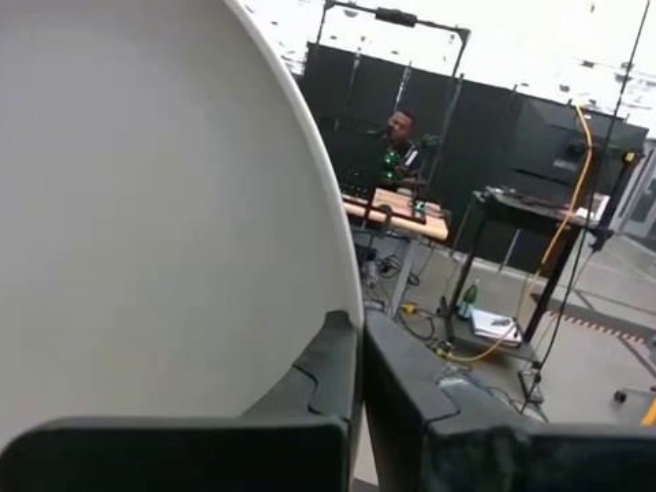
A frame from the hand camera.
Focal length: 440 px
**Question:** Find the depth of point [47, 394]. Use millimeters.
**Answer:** It's roughly 178 mm from the lens.

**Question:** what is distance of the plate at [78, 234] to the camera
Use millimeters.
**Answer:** I'd estimate 164 mm.

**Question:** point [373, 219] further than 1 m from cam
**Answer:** Yes

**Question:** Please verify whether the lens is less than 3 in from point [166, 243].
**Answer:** No

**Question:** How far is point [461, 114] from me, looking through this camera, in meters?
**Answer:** 2.663 m from the camera.

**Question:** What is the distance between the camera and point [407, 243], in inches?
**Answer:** Roughly 99.1 in from the viewpoint.

